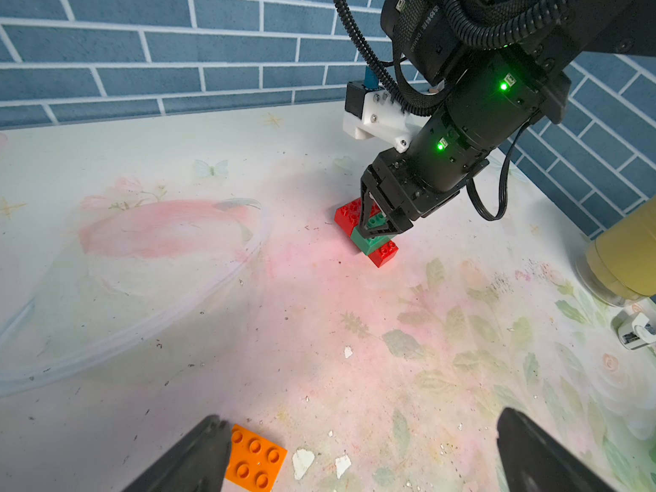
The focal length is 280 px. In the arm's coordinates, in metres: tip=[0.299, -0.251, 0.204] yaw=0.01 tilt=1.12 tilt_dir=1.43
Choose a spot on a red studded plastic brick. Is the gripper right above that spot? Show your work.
Red studded plastic brick: pixel (385, 252)
Going straight down, the gripper lands at: (297, 453)
Offset right in the image ≈ 0.078 m
Offset up in the image ≈ 0.193 m
Image right, in the arm's axes = (cos(yaw), sin(yaw)) = (cos(0.01), sin(0.01)) = (1.000, 0.010)
Image up, in the arm's axes = (-sin(yaw), cos(yaw)) = (-0.010, 1.000)
Move = offset right × image right + offset up × image up = 0.078 × (1.000, 0.010) + 0.193 × (-0.010, 1.000) = (0.076, 0.194) m
Target = tip + move = (0.299, -0.251) + (0.076, 0.194) = (0.375, -0.057) m
Distance to move = √(0.076² + 0.194²) = 0.208 m
Lined up (within 0.02 m)? 0.208 ≥ 0.02, so no
